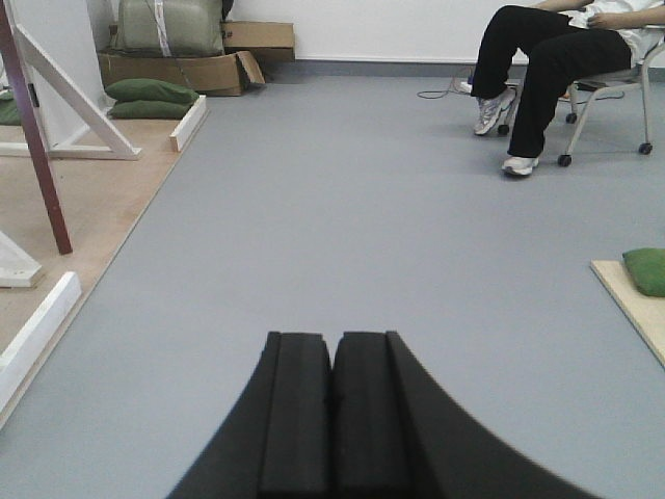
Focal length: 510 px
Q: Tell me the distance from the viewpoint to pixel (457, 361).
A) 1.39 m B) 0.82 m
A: A
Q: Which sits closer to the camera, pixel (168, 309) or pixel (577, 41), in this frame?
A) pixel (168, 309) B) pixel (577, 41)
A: A
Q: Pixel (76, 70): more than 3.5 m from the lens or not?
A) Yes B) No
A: B
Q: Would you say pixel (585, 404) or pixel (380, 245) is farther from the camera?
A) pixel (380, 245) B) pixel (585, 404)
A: A
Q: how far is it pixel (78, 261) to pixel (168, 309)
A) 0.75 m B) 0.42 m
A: B
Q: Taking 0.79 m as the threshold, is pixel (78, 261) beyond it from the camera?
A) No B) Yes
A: B
